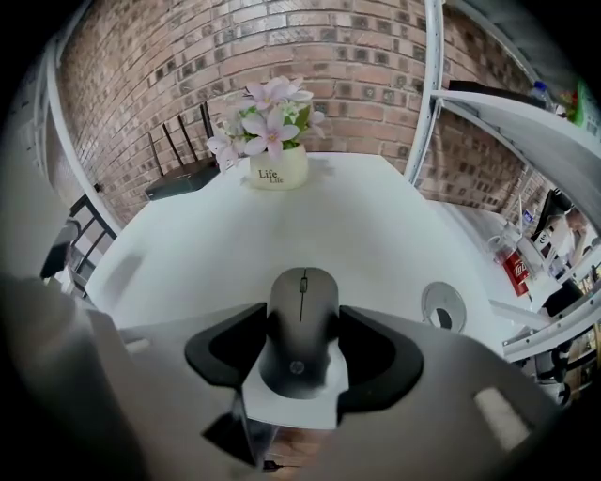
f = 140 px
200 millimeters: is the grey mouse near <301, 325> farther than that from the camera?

no

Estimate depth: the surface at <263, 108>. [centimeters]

Approximately 13.5 centimeters.

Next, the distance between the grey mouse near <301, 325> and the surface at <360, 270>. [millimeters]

Approximately 92 millimeters.

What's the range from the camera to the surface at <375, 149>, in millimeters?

About 436 millimeters.

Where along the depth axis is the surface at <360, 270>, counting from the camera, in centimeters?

Somewhere near 15.1 centimeters.

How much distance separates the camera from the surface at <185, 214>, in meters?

Depth: 0.253 meters.

